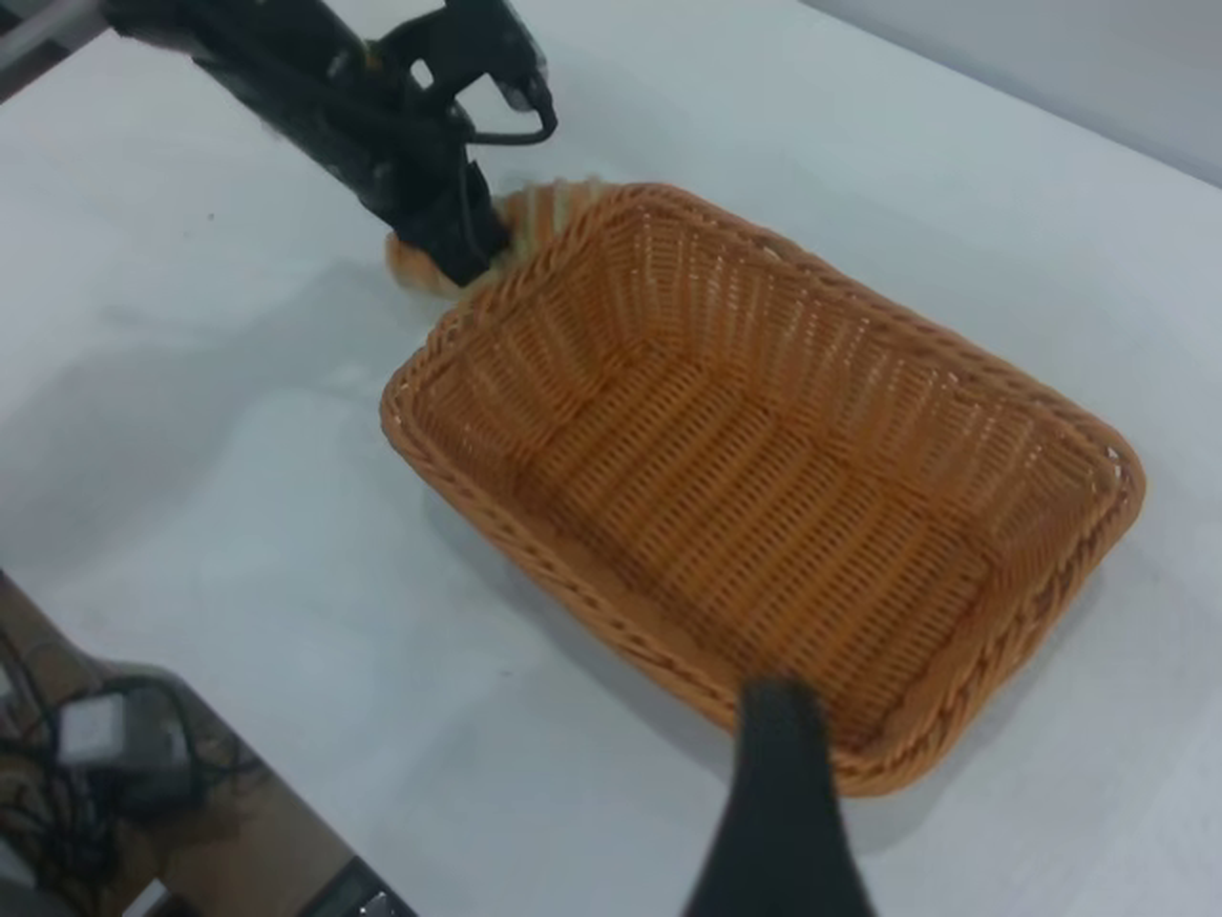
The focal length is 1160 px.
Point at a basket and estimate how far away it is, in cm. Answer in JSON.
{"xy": [764, 461], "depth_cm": 57.9}
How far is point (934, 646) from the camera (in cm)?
52.0
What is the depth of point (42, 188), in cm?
76.6
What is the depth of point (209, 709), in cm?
57.6
